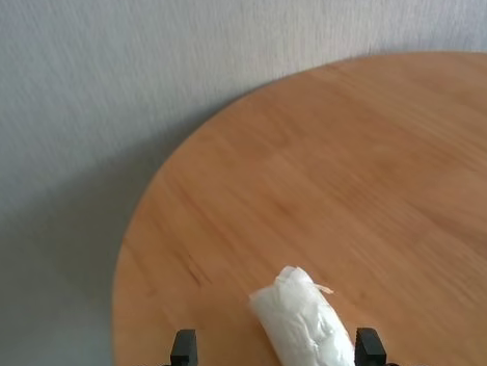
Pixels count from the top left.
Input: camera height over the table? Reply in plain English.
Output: It's 11.0in up.
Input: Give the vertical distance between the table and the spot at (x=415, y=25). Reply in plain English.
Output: Its height is 0.7in.
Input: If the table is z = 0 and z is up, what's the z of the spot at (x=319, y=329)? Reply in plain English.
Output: It's 1.8in up.
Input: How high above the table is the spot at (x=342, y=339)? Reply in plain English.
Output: Its height is 1.7in.
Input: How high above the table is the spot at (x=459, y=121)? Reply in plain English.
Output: It's 0.0in up.
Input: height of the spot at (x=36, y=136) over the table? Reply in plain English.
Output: Its height is 0.7in.
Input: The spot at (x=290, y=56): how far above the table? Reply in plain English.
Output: It's 1.0in up.
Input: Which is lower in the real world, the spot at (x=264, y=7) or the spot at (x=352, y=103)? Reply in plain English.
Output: The spot at (x=352, y=103) is lower.
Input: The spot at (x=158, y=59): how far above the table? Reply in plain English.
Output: Its height is 2.6in.
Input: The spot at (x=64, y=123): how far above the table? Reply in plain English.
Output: Its height is 0.9in.
